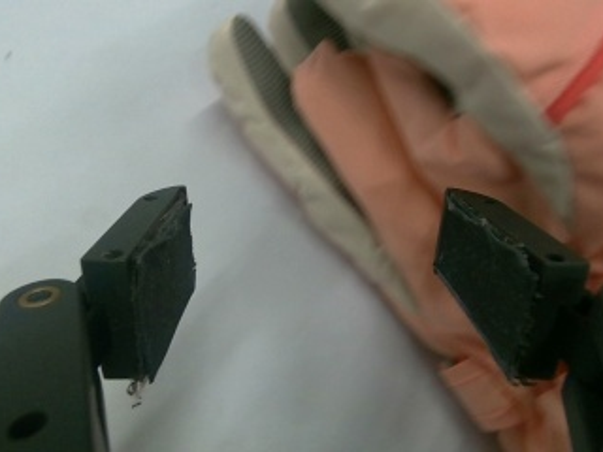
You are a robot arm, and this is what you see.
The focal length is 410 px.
Query: Which one is more in the foreground, pixel (48, 112) or pixel (10, 409)?
Result: pixel (10, 409)
Query: Which one is closer up, pixel (104, 177) or pixel (183, 411)?
Result: pixel (183, 411)
Query: Let me know the depth of pixel (262, 183).
Result: approximately 7 in
Query: How far off is pixel (298, 217) from whoever took this picture?
Result: approximately 6 in
Query: What's the depth of pixel (255, 183) in this frame?
Result: approximately 7 in
Query: How far is pixel (183, 411) to pixel (298, 217)?
Result: approximately 3 in
